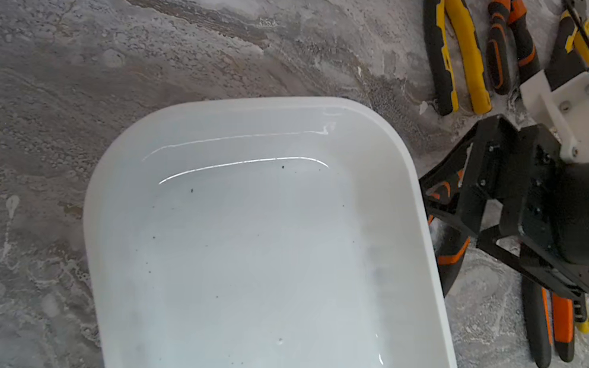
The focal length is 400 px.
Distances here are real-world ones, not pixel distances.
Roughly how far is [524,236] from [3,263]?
0.824 feet

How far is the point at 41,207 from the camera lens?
9.13 inches

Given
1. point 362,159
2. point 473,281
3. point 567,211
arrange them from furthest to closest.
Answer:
1. point 473,281
2. point 362,159
3. point 567,211

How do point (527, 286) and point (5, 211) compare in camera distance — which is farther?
point (527, 286)

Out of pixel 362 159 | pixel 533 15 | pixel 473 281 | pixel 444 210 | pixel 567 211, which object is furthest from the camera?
pixel 533 15

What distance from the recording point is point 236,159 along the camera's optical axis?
0.255 m

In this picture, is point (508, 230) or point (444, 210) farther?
point (444, 210)

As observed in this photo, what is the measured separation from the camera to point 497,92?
13.15 inches

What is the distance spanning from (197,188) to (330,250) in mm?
89

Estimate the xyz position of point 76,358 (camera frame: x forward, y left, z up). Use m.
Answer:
(0.225, 0.103, -0.081)

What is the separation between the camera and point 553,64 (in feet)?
1.196

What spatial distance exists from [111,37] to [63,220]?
0.098 meters

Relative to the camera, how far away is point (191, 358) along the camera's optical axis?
0.770 feet

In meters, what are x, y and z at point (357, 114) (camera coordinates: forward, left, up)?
(0.221, -0.036, 0.036)

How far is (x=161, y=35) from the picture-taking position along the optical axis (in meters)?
0.263

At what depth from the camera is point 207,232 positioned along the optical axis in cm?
24.7

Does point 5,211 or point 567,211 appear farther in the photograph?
point 5,211

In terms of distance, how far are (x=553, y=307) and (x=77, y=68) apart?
0.381 metres

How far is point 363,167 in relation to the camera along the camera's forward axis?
25.5cm

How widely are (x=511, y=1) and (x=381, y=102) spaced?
182 mm

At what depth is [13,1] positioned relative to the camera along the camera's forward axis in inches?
9.59

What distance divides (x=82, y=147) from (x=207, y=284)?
3.68 inches

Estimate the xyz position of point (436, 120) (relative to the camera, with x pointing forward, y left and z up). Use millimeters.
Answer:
(317, -118, 50)
